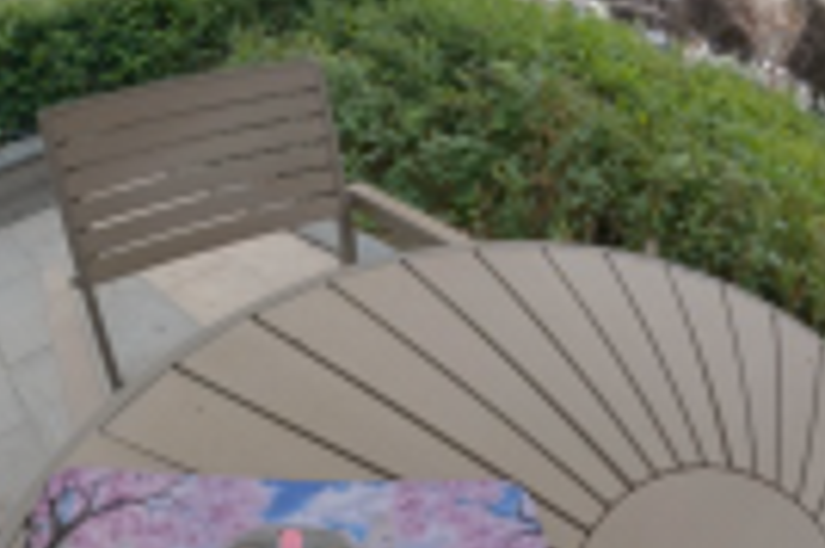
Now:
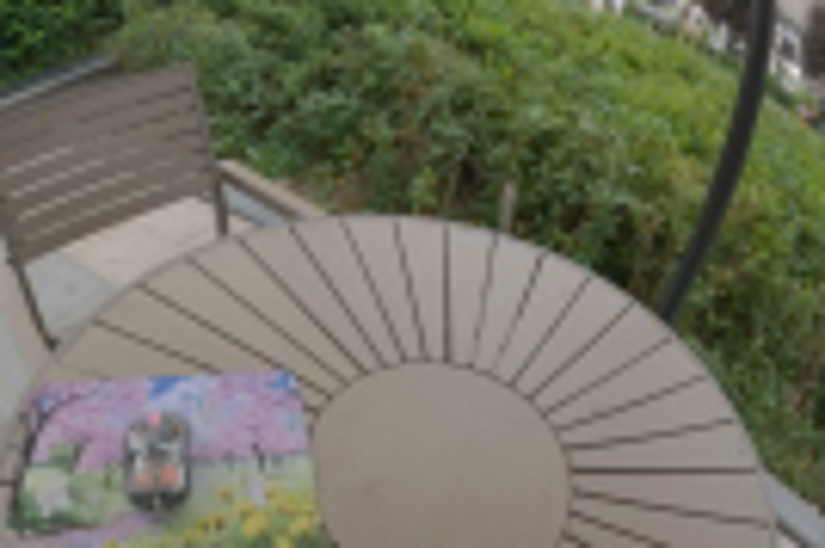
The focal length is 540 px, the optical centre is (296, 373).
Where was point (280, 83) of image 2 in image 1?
[398, 122]
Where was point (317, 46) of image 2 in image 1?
[438, 83]
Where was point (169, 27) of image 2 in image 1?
[279, 57]
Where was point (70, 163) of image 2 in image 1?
[163, 164]
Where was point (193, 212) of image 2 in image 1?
[302, 257]
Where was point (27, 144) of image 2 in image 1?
[110, 136]
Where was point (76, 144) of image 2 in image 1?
[172, 142]
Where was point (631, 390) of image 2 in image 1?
out of view
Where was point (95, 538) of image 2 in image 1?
out of view
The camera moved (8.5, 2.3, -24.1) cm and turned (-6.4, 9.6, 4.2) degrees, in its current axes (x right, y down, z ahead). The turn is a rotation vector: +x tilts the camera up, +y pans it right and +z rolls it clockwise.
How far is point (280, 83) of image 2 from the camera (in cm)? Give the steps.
In image 1: (398, 122)
Lens distortion: too large to triangulate
Estimated depth ≈ 233.4 cm
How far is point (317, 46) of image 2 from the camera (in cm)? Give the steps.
In image 1: (438, 83)
Lens distortion: too large to triangulate
Estimated depth ≈ 233.5 cm
